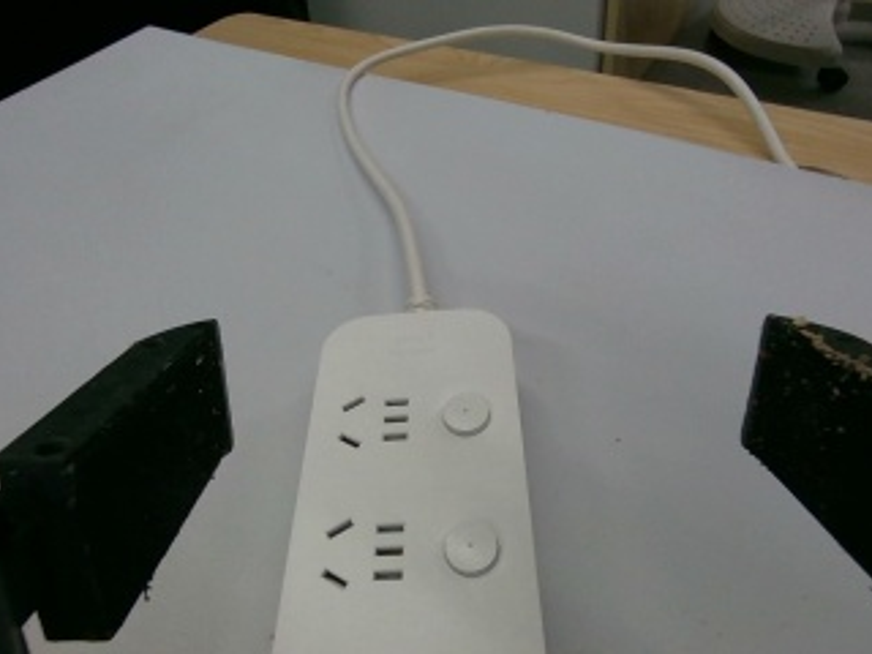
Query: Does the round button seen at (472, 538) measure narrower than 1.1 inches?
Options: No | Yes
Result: Yes
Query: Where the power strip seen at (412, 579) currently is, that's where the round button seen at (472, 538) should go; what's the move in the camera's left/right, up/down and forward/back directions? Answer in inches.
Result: Left 0.6 inches; down 0.4 inches; back 0.2 inches
